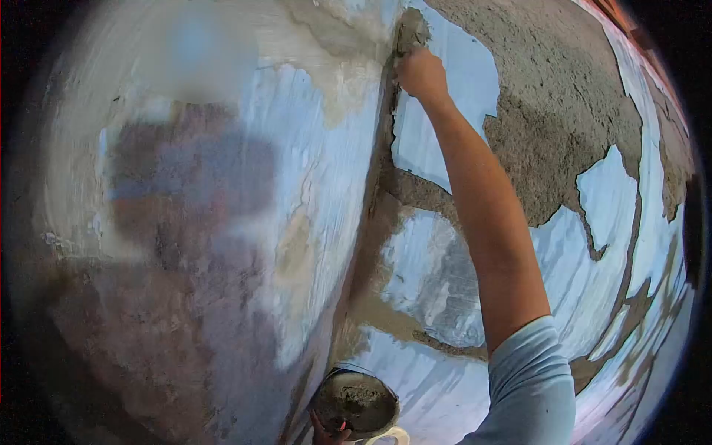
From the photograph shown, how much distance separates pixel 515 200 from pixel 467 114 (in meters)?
0.30

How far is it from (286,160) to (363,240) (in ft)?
1.28

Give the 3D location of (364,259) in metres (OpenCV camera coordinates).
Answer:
(0.025, 0.069, 0.554)

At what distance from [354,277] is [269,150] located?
1.522ft

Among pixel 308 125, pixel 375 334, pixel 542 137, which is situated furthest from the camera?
pixel 375 334

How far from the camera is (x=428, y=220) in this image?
485mm

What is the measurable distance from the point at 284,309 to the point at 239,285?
0.353 ft

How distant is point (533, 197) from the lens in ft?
1.31

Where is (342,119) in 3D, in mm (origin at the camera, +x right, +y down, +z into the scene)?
(-13, -130, 242)

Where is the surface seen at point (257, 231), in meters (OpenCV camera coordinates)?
(-0.071, 0.000, 0.156)

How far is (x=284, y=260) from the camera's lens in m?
0.21

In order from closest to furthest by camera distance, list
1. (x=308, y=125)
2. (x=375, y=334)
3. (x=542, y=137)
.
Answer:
(x=308, y=125) < (x=542, y=137) < (x=375, y=334)

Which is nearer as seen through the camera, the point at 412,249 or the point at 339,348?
the point at 412,249

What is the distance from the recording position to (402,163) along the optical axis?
0.47 meters

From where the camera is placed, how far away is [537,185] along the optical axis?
1.275 ft

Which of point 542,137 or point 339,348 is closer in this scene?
point 542,137

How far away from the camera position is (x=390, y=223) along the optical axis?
51.3 cm

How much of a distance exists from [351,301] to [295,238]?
1.344ft

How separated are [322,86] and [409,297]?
0.50 meters

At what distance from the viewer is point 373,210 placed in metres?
0.52

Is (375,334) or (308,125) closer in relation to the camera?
(308,125)

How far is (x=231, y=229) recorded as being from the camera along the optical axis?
0.13m

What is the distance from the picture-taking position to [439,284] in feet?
1.69
